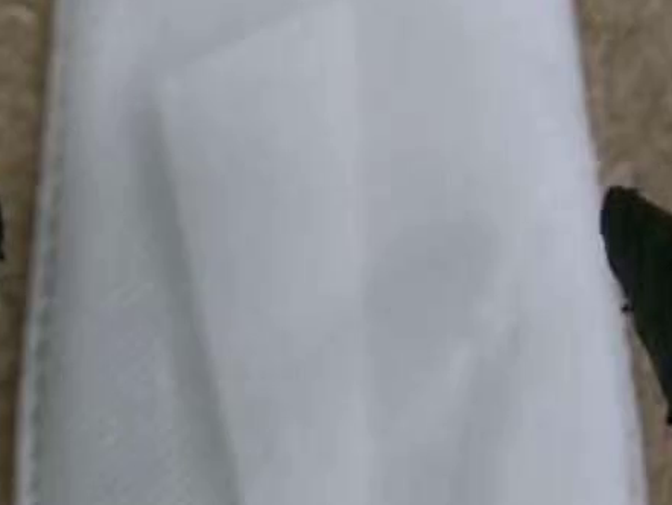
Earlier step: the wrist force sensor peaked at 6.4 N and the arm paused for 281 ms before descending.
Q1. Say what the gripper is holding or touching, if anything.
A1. Nothing clearly held

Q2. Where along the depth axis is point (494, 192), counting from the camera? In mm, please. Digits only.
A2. 144

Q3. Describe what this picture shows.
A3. A blurry close-up shows a long, pale, fabric-like item with a folded layer on top, lying on a speckled surface, with dark gripper tips at the left and right edges.

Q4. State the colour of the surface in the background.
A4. The background surface is a brownish beige.

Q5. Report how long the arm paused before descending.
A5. 281 ms

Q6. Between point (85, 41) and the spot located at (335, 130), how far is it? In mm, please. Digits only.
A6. 45

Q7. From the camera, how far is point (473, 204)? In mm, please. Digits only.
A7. 142

